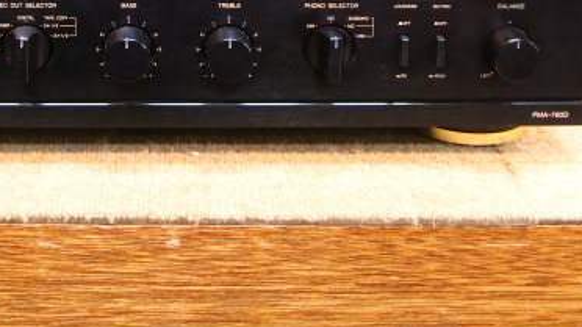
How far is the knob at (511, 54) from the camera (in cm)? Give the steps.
Endpoints: (514, 26), (514, 82)
Physical size ≈ 2.7 cm
Size in the image = 82 - 26 = 56 px
Focal length ≈ 1330 px
Depth = focal length × physical size / size in the image = 1330 × 2.7 / 56 = 64.1 cm
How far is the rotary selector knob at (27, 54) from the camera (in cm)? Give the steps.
Endpoints: (26, 24), (26, 83)
Physical size ≈ 2.8 cm
Size in the image = 83 - 24 = 59 px
Depth = focal length × physical size / size in the image = 1330 × 2.8 / 59 = 63.1 cm
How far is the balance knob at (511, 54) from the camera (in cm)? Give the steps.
Endpoints: (514, 26), (514, 82)
Physical size ≈ 2.7 cm
Size in the image = 82 - 26 = 56 px
Depth = focal length × physical size / size in the image = 1330 × 2.7 / 56 = 64.1 cm
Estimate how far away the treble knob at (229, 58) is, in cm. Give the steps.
Endpoints: (228, 25), (228, 84)
Physical size ≈ 2.9 cm
Size in the image = 84 - 25 = 59 px
Depth = focal length × physical size / size in the image = 1330 × 2.9 / 59 = 65.4 cm
